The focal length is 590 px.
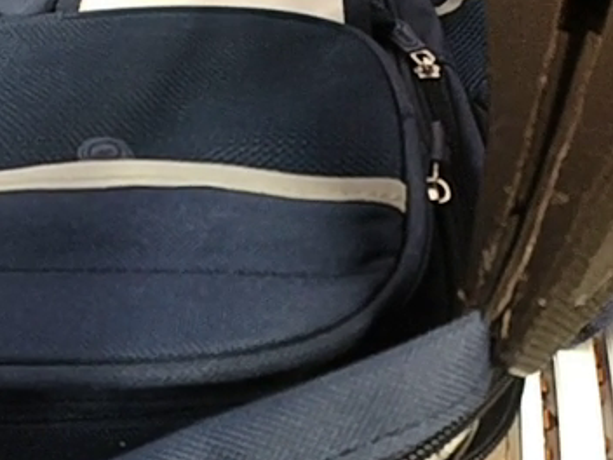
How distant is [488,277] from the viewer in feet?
0.295

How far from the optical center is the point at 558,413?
0.679 feet

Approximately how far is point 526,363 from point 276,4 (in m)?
0.188

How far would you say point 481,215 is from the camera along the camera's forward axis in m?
0.091

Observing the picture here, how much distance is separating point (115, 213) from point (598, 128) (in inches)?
3.79

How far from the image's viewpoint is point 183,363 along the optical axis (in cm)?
10.0

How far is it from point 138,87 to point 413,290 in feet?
0.312

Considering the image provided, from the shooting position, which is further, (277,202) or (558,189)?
(277,202)

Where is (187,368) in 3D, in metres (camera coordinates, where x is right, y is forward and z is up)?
(-0.021, 0.100, -0.024)

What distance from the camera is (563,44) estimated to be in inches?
3.12

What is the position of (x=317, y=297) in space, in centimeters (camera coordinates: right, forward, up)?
(0.2, 11.4, -1.3)

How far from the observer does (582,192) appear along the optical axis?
77mm

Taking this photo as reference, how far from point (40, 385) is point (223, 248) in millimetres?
46

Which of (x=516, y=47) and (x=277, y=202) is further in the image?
(x=277, y=202)

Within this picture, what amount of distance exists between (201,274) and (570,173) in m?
0.072

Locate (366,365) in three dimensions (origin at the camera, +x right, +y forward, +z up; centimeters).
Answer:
(0.9, 8.3, -1.9)

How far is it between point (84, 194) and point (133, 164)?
14 millimetres

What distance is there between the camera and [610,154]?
73mm

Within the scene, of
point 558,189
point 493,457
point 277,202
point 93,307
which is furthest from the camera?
point 493,457

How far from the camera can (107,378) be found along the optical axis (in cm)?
9.7

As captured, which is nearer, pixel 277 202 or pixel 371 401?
pixel 371 401

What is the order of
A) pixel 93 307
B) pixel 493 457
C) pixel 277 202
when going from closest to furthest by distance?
1. pixel 93 307
2. pixel 277 202
3. pixel 493 457

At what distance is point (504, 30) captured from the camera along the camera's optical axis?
0.085 meters
